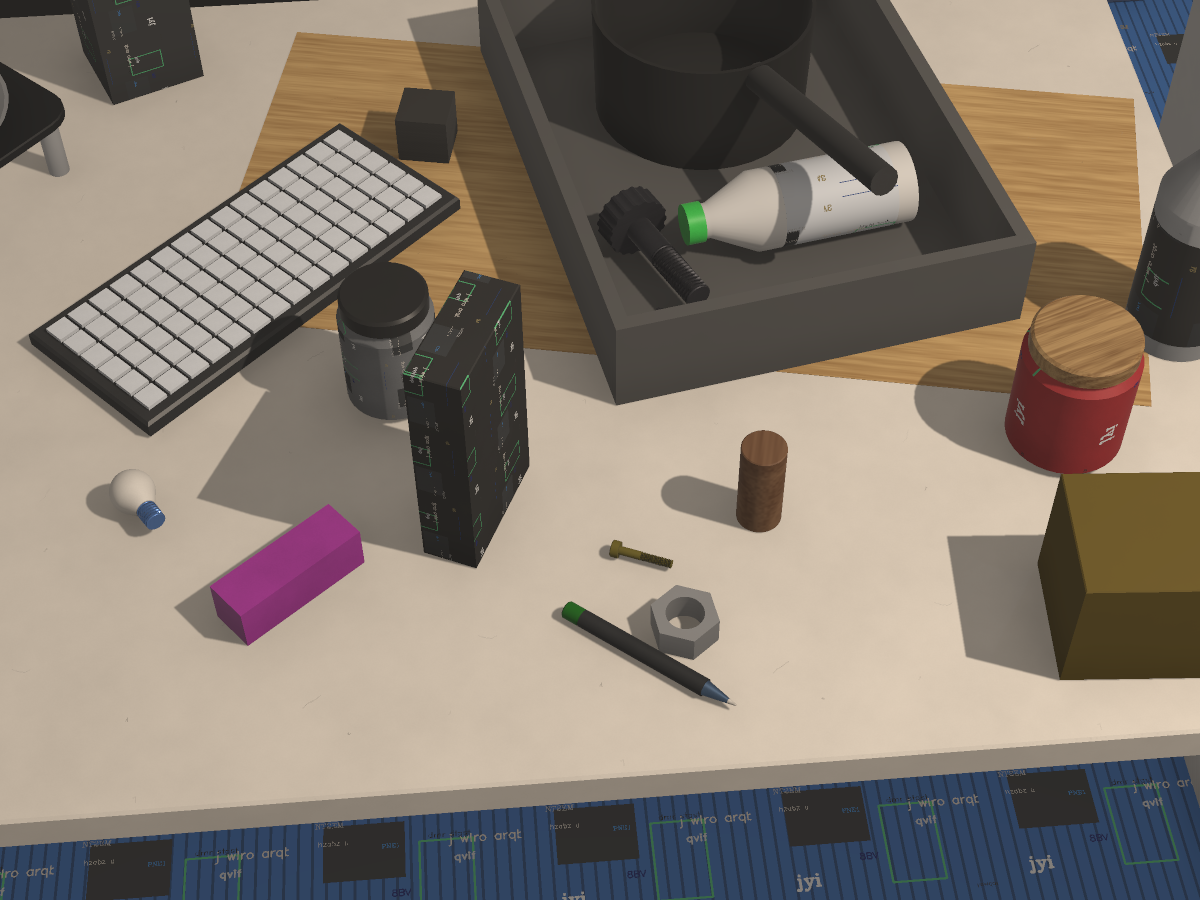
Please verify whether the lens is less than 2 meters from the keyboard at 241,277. yes
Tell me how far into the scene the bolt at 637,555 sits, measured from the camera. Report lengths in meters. approx. 1.3 meters
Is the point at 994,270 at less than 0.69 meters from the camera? no
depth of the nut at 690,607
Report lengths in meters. approx. 1.3 meters
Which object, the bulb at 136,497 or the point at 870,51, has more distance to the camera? the point at 870,51
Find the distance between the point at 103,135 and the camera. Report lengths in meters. approx. 1.6 meters
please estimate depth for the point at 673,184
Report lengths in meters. approx. 1.5 meters
